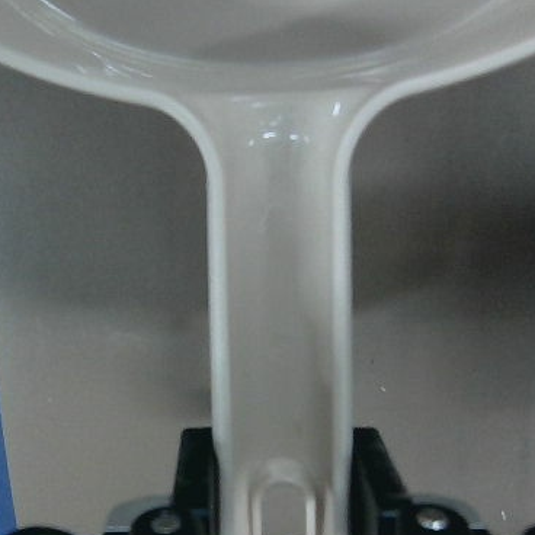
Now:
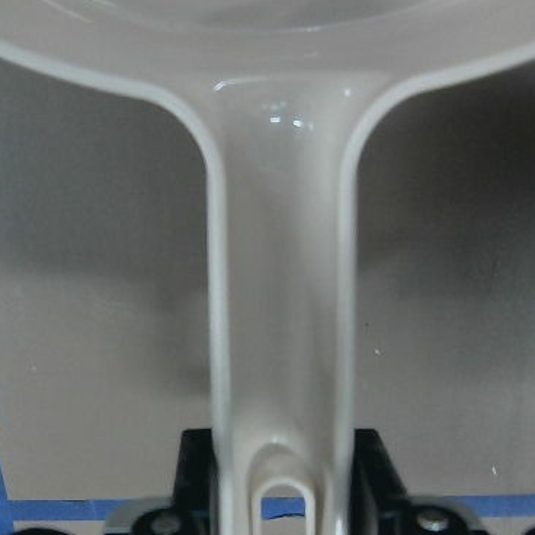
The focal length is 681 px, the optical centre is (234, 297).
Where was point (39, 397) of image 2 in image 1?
[54, 428]
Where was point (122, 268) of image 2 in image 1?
[138, 301]
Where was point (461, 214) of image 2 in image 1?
[462, 254]
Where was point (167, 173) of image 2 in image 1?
[183, 212]
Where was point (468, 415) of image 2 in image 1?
[476, 456]
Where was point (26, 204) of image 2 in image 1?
[51, 239]
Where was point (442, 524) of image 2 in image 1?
on the gripper
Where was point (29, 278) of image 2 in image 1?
[50, 310]
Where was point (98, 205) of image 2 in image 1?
[117, 241]
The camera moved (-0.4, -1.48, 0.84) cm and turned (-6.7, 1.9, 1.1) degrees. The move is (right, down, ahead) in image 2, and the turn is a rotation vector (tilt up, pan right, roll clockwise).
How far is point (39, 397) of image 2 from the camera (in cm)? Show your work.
Match in image 1: (54, 428)
Lens distortion: small
With the camera's turn undone = (54, 428) rotated by (6.7, -1.9, -1.1) degrees = (34, 351)
Disparity in y = 351 − 397 = -46 px
Pixels from centre = 351 − 297 = 54 px
Depth = (focal length × move down − pixels from centre × move ahead) ÷ disparity = (681 × (-1.48) − 54 × 0.84) ÷ (-46) = (-1007.88 − 45.36) ÷ (-46) = -1053.24 ÷ (-46) = 22.9 cm
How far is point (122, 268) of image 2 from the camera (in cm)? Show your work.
Match in image 1: (138, 301)
Lens distortion: small
With the camera's turn undone = (138, 301) rotated by (6.7, -1.9, -1.1) degrees = (114, 223)
Disparity in y = 223 − 268 = -45 px
Pixels from centre = 223 − 297 = -74 px
Depth = (focal length × move down − pixels from centre × move ahead) ÷ disparity = (681 × (-1.48) − (-74) × 0.84) ÷ (-45) = (-1007.88 − (-62.16)) ÷ (-45) = -945.72 ÷ (-45) = 21.0 cm
